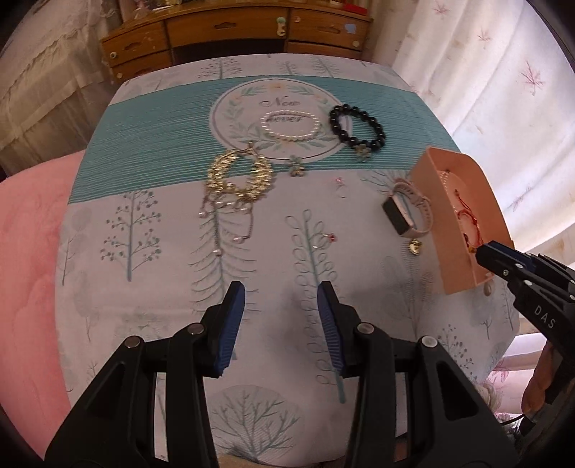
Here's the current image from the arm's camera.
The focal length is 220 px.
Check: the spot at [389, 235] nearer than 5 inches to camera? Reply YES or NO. NO
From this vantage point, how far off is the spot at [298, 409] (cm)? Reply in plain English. Along the camera's viewing axis, the spot at [298, 409] is 14.6 centimeters out.
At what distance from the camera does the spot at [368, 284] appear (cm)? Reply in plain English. The camera is separated from the spot at [368, 284] by 19.7 centimeters.
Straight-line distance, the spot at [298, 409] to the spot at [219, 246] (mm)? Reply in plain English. Going straight from the spot at [298, 409] to the spot at [219, 246] covers 171 millimeters.
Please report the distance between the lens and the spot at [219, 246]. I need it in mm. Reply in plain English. From where the picture was taken, the spot at [219, 246] is about 203 millimeters away.
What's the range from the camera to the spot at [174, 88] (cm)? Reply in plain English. The range from the camera to the spot at [174, 88] is 31.0 centimeters.
